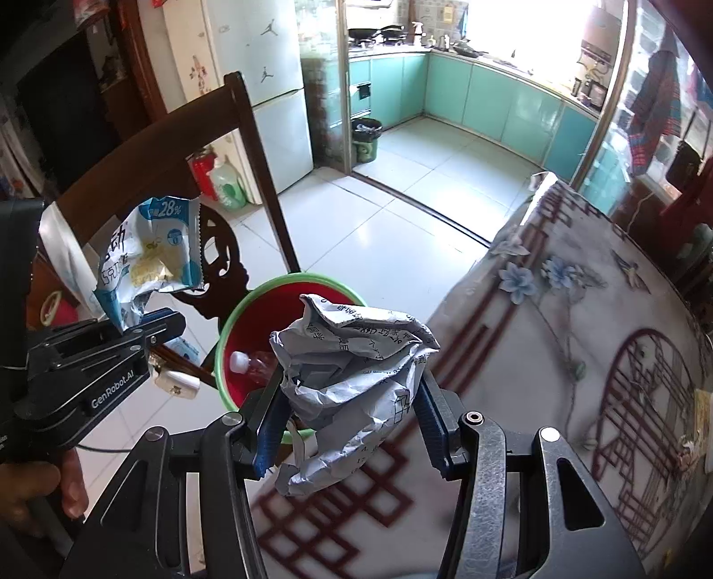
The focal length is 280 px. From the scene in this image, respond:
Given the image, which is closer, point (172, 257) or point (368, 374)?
point (368, 374)

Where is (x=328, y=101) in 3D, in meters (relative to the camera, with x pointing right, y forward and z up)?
(-0.138, 1.388, 1.178)

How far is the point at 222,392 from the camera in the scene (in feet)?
1.082

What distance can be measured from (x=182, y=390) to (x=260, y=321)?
246mm

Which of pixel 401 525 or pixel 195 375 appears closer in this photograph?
pixel 401 525

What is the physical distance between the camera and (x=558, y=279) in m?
0.318

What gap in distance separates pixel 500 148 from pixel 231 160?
7.388 feet

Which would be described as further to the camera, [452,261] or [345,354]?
[452,261]

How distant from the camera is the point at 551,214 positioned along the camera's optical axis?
0.395m

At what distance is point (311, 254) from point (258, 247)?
0.307 metres

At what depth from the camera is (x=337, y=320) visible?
9.6cm

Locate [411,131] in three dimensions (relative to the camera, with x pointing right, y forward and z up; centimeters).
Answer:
(54.1, 212.2, 144.9)

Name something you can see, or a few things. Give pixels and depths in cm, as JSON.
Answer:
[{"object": "crumpled printed paper ball", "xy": [352, 379], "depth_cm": 9.2}, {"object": "black waste bin", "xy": [368, 138], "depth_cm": 164.2}, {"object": "white fridge", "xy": [263, 89], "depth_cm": 106.2}, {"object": "flowered table", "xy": [579, 356], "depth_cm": 25.4}]

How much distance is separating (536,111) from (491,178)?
0.855 metres

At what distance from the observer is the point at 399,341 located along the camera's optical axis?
0.326 ft

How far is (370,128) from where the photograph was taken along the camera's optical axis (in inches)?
64.70

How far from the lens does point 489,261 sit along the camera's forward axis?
35.0 cm

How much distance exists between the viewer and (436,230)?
142.1 cm
